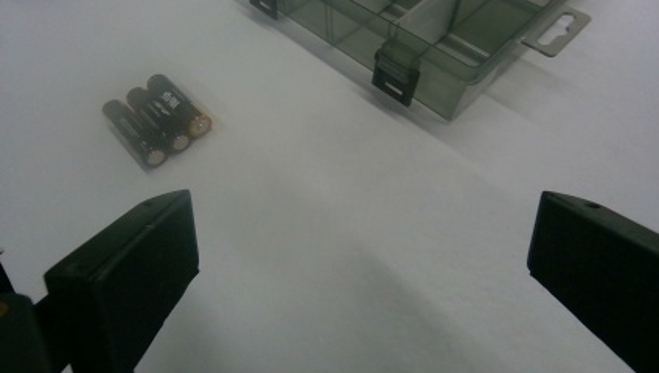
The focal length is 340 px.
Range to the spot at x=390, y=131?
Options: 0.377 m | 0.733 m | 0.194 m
0.194 m
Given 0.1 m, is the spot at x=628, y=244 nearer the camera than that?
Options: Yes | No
Yes
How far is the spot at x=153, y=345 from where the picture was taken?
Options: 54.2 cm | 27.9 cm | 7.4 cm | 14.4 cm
14.4 cm
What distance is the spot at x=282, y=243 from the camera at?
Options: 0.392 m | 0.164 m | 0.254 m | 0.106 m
0.164 m
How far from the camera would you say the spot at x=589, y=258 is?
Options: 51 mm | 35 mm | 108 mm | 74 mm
74 mm
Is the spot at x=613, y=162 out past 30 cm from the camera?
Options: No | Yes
No
